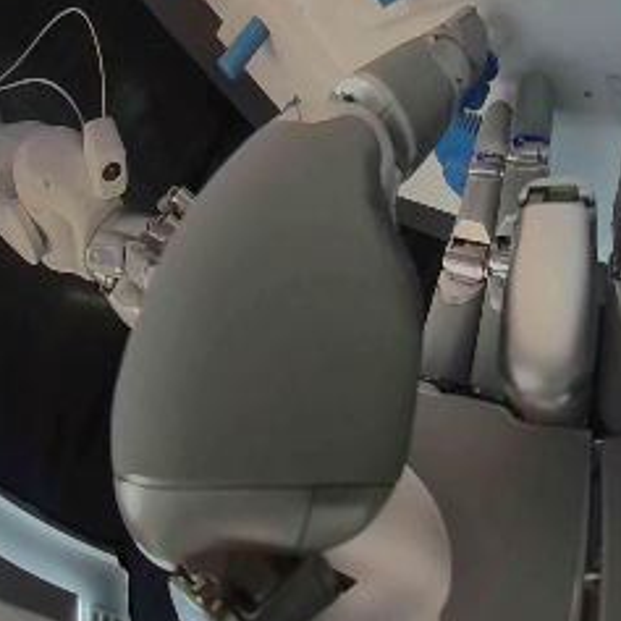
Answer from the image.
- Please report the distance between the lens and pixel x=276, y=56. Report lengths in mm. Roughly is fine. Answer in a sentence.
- The depth of pixel x=276, y=56 is 264 mm.
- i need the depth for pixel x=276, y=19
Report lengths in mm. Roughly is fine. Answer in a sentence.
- The camera's distance to pixel x=276, y=19 comes out to 219 mm.
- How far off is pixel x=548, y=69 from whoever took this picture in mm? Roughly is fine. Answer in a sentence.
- From the viewpoint of this photo, pixel x=548, y=69 is 97 mm away.
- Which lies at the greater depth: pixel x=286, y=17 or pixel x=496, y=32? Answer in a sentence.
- As for pixel x=286, y=17 and pixel x=496, y=32, the farther away is pixel x=286, y=17.
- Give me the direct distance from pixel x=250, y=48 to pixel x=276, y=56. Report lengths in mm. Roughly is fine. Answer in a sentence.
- The segment joining pixel x=250, y=48 and pixel x=276, y=56 has a length of 47 mm.
